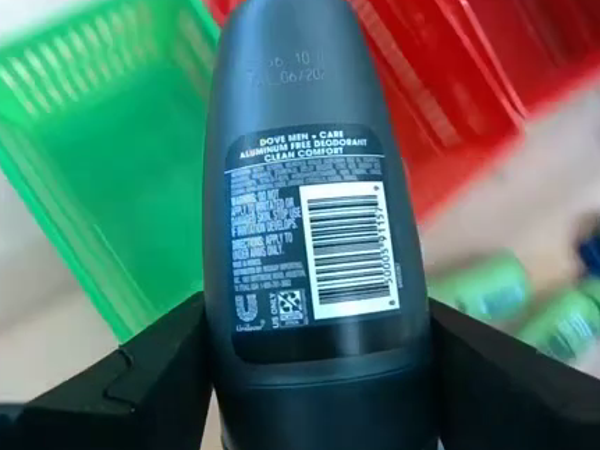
[INFO] additional distance the green slotted plastic basket near [102, 145] beyond the point at [304, 60]: 0.155m.
[INFO] spatial distance the point at [329, 406] to the green slotted plastic basket near [102, 145]: 0.213m.
[INFO] true distance the point at [82, 135] to the point at [426, 113]: 0.207m.
[INFO] measured depth of the point at [525, 376]: 0.068m.
[INFO] farther item, the point at [82, 135] vs the point at [329, 406]: The point at [82, 135].
[INFO] depth of the point at [384, 394]: 0.076m.
